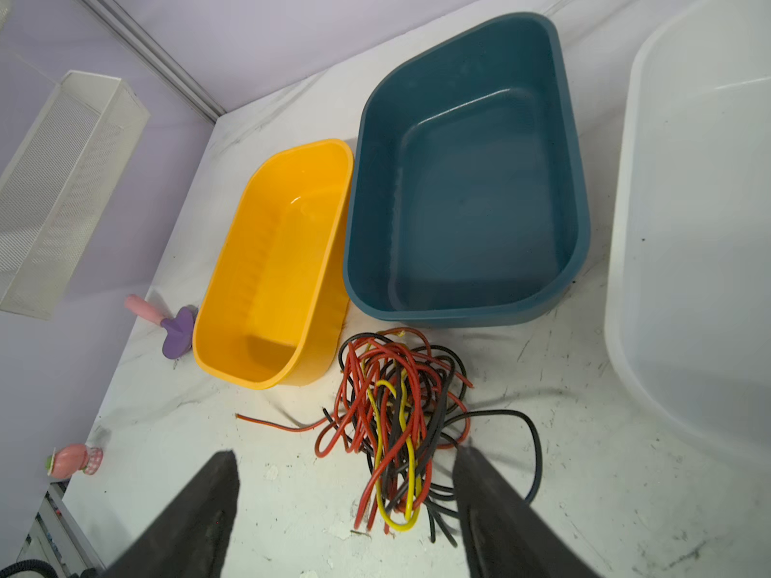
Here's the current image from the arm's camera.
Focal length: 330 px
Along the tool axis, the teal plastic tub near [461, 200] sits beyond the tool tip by 23.6 cm.
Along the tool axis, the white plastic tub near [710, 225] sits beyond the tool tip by 12.8 cm.
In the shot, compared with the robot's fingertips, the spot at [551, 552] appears lower.
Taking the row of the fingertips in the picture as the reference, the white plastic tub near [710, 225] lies above it.
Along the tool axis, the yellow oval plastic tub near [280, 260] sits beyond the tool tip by 31.6 cm.
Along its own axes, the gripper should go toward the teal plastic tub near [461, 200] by 11.4 cm right and 1.3 cm up.
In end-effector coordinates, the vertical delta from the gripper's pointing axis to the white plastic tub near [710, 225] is 2.5 cm up.
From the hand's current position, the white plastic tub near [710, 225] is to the right.
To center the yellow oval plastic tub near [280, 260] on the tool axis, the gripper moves 7.3 cm left and 7.7 cm down.
